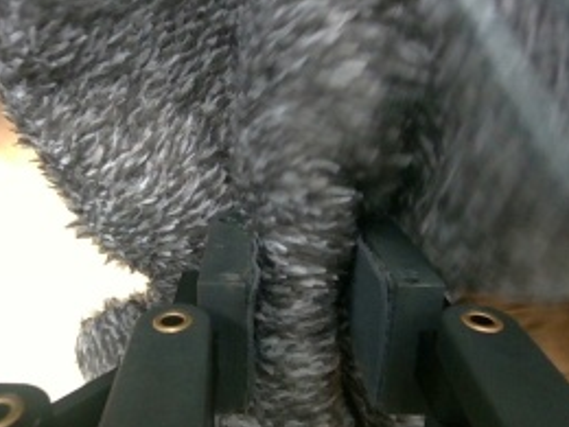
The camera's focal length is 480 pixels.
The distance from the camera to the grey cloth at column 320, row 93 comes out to 84 mm.
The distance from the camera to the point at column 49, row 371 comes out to 173 mm.
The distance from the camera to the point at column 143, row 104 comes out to 99 mm.
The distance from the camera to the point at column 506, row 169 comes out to 89 mm.
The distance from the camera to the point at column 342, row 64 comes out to 83 mm.
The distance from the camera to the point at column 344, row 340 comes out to 100 mm.
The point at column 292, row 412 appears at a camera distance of 95 mm.
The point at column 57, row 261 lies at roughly 191 mm from the camera.
